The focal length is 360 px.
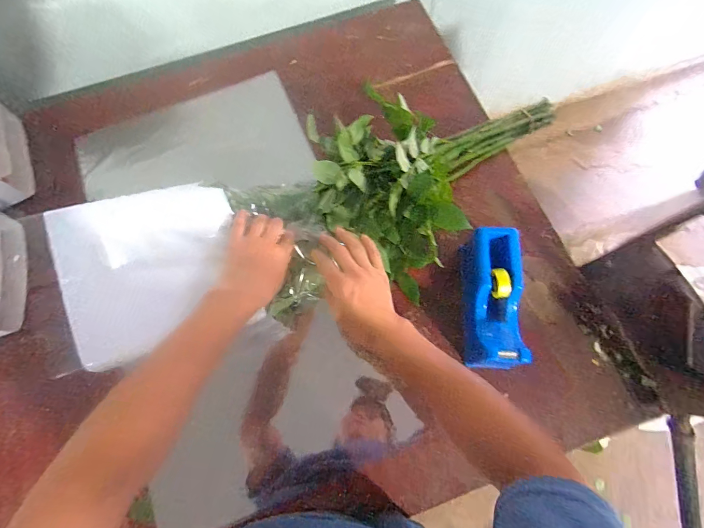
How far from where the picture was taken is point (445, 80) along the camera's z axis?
74.3 cm

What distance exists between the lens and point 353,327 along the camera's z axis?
17.22 inches

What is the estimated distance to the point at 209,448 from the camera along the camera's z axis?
65.5 centimetres

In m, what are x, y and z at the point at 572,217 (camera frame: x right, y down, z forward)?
(0.912, -0.194, 1.483)

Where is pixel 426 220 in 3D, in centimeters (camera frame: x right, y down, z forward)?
(11.2, -6.5, 53.7)

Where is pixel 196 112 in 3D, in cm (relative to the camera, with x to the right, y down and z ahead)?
(-31.1, -30.2, 71.5)

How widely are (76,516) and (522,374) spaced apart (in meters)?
0.565

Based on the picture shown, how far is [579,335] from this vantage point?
22.15 inches

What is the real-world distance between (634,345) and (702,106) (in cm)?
171.4

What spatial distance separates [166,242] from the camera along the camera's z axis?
1.515ft

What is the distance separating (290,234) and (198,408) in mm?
395

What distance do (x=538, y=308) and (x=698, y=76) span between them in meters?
1.879

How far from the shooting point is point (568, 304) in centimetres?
57.5

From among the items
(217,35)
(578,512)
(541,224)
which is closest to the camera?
(578,512)

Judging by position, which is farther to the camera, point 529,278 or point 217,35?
point 217,35

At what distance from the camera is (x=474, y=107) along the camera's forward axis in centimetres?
75.2

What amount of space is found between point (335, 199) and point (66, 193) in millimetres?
577

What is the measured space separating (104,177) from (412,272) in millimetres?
608

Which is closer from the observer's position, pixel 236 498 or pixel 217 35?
pixel 236 498

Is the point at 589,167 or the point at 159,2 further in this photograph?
the point at 589,167

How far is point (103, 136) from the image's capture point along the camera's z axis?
2.280 feet

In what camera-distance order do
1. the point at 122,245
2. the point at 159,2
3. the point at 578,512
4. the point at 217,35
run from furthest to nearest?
1. the point at 217,35
2. the point at 159,2
3. the point at 122,245
4. the point at 578,512

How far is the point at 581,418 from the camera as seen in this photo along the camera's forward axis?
0.520m
